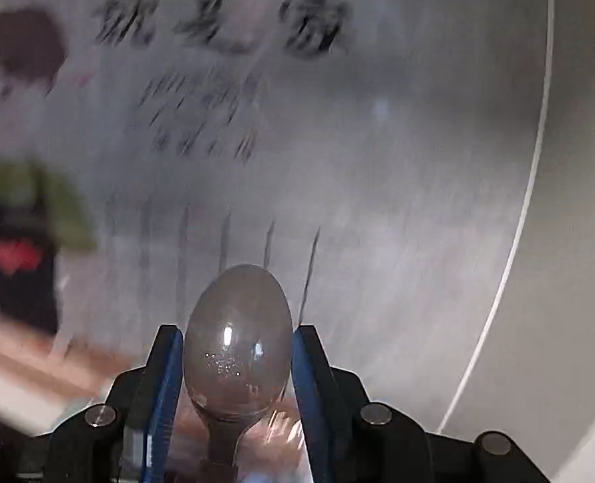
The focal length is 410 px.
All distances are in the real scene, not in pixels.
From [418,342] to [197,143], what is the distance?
0.927ft

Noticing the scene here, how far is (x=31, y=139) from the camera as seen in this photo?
1.191ft

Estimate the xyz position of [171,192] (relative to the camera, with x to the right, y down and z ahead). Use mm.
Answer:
(-115, -45, 365)

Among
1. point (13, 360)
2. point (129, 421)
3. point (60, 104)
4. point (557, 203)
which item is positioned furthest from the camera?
point (13, 360)

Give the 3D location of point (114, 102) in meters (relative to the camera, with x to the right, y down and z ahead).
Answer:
(-0.168, -0.131, 0.340)

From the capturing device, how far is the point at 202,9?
0.303 metres

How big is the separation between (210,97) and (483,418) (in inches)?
14.89

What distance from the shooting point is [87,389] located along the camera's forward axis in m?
0.463

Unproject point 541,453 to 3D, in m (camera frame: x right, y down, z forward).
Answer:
(0.171, 0.141, 0.214)

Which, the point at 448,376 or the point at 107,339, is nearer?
the point at 448,376

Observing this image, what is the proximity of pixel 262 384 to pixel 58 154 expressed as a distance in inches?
14.50

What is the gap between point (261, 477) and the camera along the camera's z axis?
318 mm

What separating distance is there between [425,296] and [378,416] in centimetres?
30.8

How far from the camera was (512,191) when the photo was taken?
32.7cm

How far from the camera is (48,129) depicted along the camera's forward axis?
357 mm

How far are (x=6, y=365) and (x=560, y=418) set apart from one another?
662 millimetres

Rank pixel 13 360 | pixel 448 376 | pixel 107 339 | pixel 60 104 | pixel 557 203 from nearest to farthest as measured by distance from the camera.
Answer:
pixel 557 203 < pixel 60 104 < pixel 448 376 < pixel 107 339 < pixel 13 360

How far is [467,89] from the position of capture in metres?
0.304

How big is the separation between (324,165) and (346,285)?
111mm

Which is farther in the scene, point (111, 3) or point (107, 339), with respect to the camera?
point (107, 339)

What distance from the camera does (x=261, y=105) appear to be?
1.078 feet

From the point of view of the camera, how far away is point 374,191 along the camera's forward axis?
34.3cm

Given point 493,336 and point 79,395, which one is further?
point 79,395
